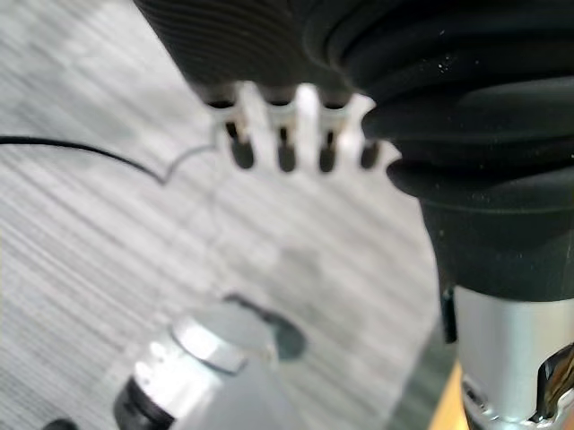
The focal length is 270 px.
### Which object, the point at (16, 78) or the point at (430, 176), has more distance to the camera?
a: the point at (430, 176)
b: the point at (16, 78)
b: the point at (16, 78)

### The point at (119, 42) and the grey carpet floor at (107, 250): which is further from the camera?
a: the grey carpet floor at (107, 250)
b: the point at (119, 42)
b: the point at (119, 42)

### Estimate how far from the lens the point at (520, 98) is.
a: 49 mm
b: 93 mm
a: 49 mm

